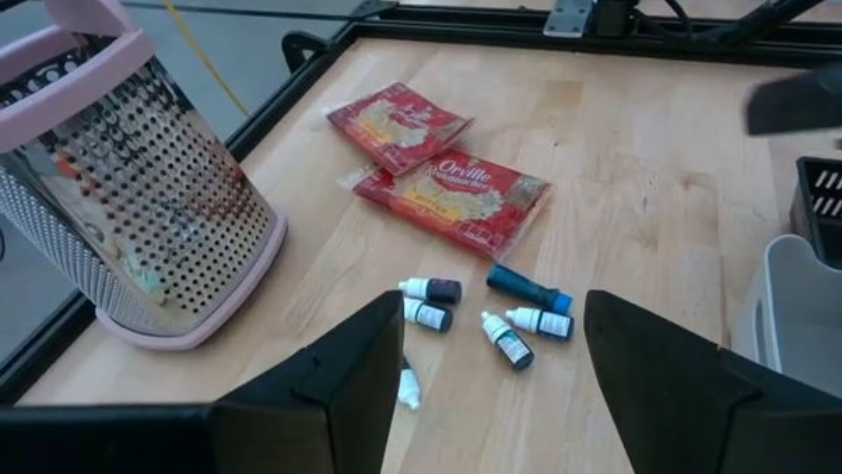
Let me know the depth of the red snack packet @ (393, 122). I need it in millimetres.
494
left/right distance from the fingertips to the perforated shiny metal grater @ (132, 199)
I need it in millimetres.
208 left
The red snack packet @ (393, 122): left or right of the hand?
left
Is the red popcorn packet @ (465, 196) less than 200mm away from the gripper tips or not?
No
How much farther forward along the approach axis is the perforated shiny metal grater than the fingertips (millimetres)?
170
